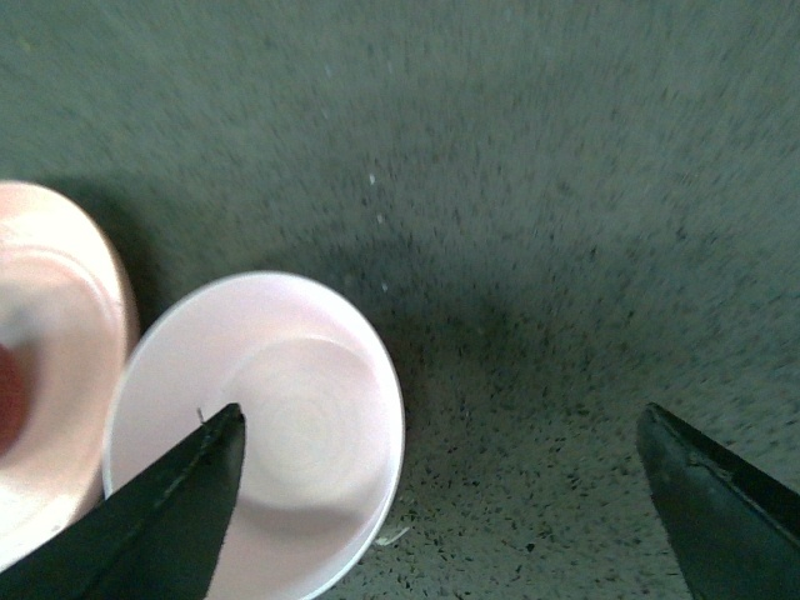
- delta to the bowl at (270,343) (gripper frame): 6 centimeters left; 5 centimeters down; 10 centimeters forward.
